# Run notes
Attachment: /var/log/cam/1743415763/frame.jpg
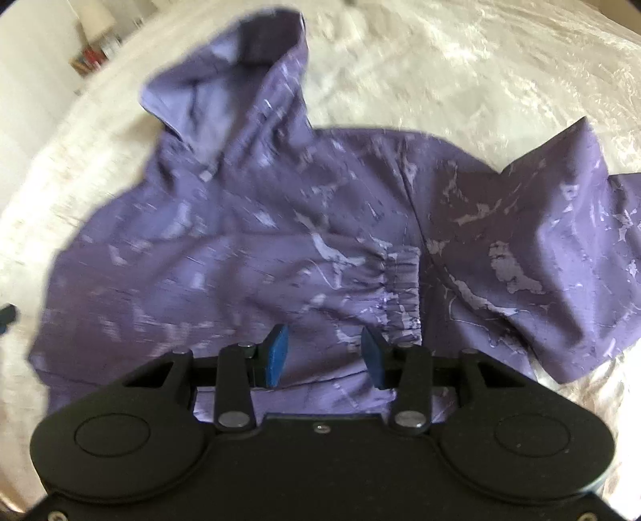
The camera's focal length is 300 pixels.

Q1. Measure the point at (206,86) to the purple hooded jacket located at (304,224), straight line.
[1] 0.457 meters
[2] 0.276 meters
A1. [2] 0.276 meters

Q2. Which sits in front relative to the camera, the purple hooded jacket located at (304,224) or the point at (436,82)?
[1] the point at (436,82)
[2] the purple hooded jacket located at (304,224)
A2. [2] the purple hooded jacket located at (304,224)

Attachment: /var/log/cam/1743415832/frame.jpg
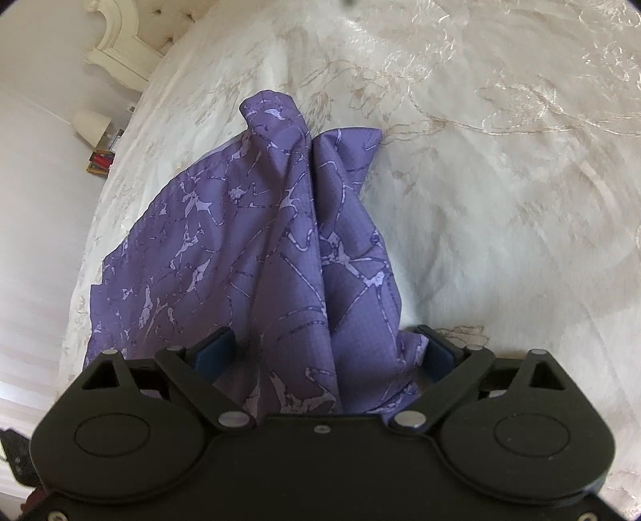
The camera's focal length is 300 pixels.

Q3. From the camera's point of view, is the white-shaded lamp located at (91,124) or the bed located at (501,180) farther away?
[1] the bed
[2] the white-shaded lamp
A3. [2] the white-shaded lamp

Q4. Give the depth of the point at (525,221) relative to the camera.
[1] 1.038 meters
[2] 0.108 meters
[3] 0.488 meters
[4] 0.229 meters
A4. [2] 0.108 meters

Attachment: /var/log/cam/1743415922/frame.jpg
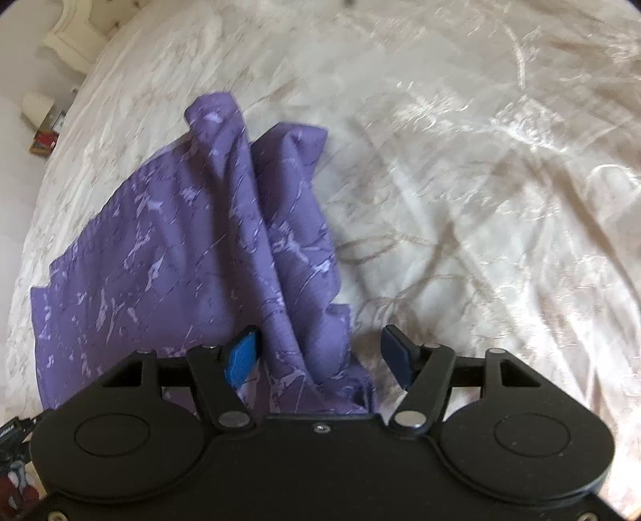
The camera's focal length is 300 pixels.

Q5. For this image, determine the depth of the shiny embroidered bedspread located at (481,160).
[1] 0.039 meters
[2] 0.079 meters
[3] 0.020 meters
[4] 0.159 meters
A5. [4] 0.159 meters

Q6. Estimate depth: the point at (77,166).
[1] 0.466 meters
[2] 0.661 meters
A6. [1] 0.466 meters

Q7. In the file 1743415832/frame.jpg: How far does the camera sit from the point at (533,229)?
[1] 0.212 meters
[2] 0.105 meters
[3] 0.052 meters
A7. [2] 0.105 meters

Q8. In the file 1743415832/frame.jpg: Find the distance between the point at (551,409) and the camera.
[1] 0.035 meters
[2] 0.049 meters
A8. [2] 0.049 meters

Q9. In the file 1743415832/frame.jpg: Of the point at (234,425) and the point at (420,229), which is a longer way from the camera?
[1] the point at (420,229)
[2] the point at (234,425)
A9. [1] the point at (420,229)

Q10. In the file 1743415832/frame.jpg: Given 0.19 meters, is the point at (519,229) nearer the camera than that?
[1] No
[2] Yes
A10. [2] Yes

